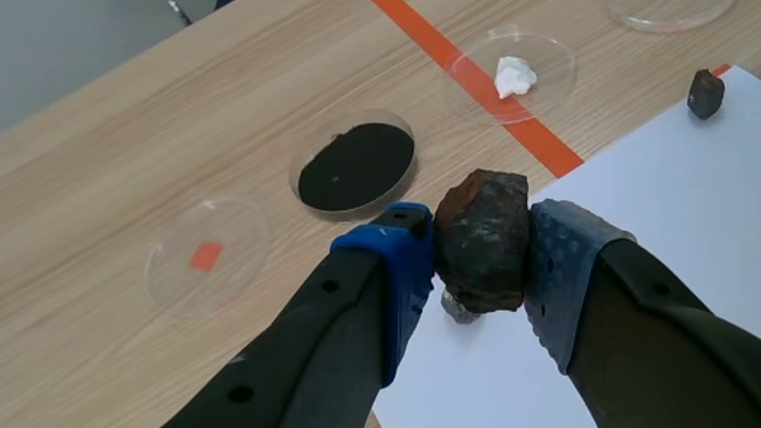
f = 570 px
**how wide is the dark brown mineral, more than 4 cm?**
no

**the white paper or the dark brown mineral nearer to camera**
the dark brown mineral

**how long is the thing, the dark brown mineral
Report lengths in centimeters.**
3.7 cm

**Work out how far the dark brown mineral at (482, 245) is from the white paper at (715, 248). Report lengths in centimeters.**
20.5 cm

